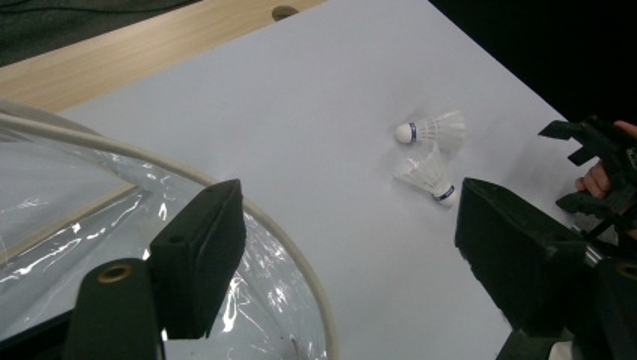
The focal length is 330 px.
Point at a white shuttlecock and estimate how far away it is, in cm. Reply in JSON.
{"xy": [421, 171], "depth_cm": 37.2}
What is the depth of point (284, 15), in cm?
51.4
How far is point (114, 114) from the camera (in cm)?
35.0
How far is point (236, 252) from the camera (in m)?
0.09
